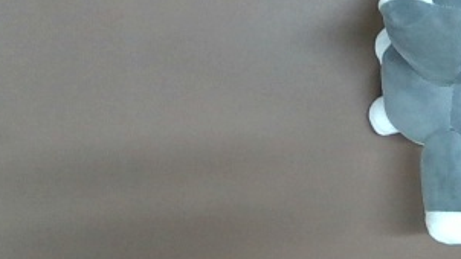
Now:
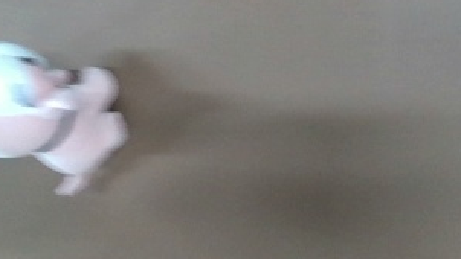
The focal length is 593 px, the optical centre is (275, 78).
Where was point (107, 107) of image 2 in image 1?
out of view
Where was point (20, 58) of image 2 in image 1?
out of view
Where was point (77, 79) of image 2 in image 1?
out of view
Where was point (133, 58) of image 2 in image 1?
out of view
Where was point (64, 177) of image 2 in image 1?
out of view
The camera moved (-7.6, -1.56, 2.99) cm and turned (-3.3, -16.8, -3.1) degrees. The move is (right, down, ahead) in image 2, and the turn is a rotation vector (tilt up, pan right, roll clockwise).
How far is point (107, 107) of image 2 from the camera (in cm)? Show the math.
Match in image 1: out of view, so can't triangulate
Depth ≈ 68.8 cm
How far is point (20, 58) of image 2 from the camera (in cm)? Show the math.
Match in image 1: out of view, so can't triangulate
Depth ≈ 56.7 cm
